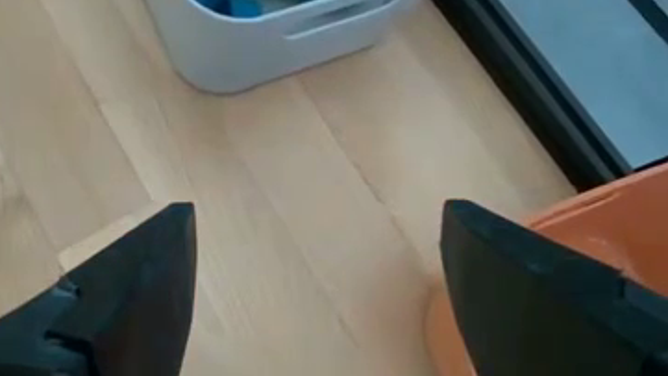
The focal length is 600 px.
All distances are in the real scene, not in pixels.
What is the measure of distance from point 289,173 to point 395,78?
81 millimetres

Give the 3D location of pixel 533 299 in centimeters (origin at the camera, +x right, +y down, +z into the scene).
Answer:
(2.5, 1.4, 8.1)

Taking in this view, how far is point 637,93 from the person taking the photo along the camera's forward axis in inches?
59.83

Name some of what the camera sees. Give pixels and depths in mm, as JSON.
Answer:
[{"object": "orange basket", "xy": [644, 262], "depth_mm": 317}]

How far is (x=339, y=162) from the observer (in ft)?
0.987

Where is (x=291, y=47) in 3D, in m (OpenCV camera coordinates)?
(-0.019, -0.062, 0.262)

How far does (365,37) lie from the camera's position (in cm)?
30.0

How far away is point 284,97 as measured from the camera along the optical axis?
302 millimetres

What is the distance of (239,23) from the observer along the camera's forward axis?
21.7cm

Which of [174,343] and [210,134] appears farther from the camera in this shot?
[210,134]

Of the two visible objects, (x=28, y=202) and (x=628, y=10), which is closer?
(x=28, y=202)

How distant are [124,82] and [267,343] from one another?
13.8 cm

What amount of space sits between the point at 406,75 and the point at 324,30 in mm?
79

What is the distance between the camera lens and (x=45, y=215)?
0.251 meters

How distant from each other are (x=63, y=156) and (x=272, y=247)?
10.4 centimetres

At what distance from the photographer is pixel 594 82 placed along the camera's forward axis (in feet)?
4.882

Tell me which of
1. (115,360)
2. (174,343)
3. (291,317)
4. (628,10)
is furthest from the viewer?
(628,10)

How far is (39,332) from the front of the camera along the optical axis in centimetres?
6.1
